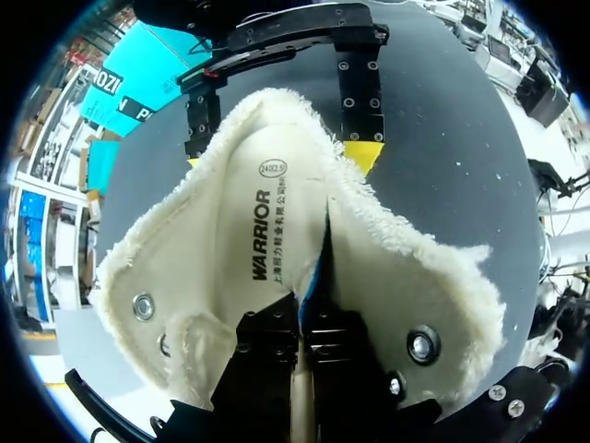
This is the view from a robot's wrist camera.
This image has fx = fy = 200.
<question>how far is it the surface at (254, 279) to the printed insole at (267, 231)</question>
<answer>approx. 2.8cm</answer>
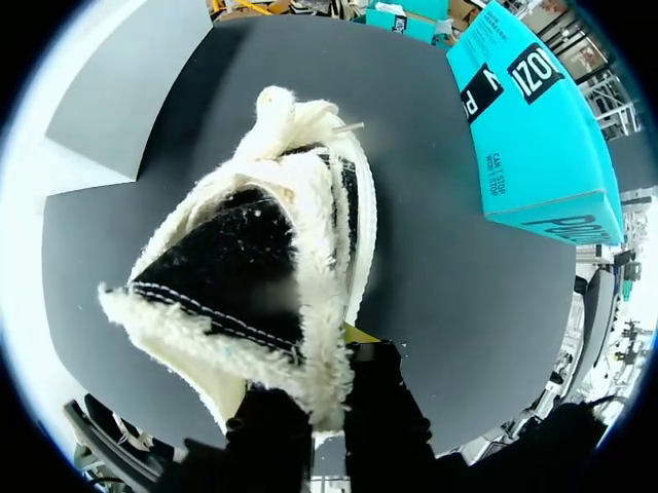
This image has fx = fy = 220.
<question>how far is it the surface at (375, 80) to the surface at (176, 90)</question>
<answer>approx. 24.7cm</answer>
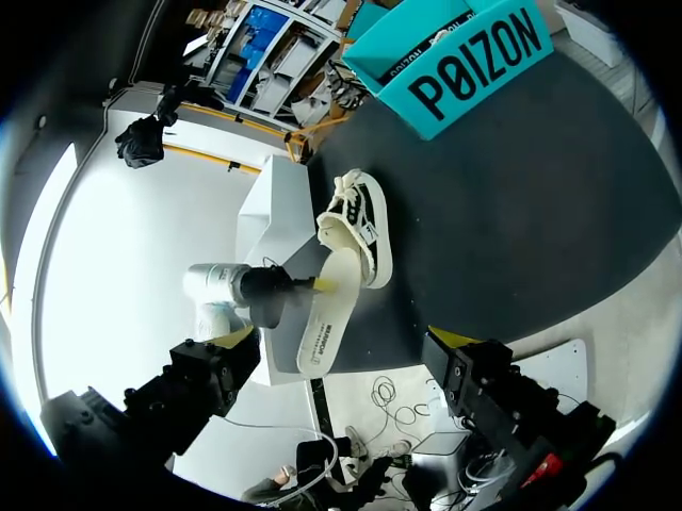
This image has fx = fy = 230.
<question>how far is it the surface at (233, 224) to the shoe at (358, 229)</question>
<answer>approx. 170.3cm</answer>
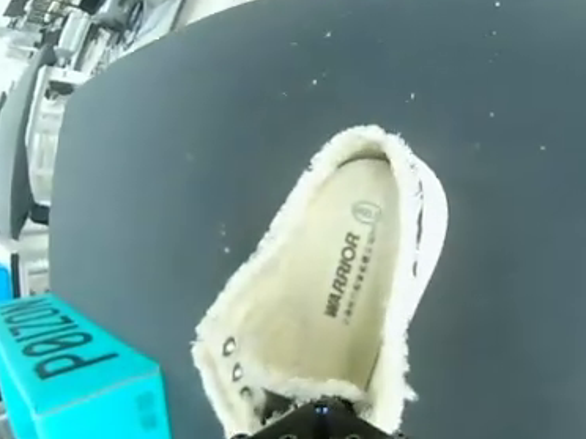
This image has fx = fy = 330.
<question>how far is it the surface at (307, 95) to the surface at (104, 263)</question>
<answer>approx. 32.2cm</answer>
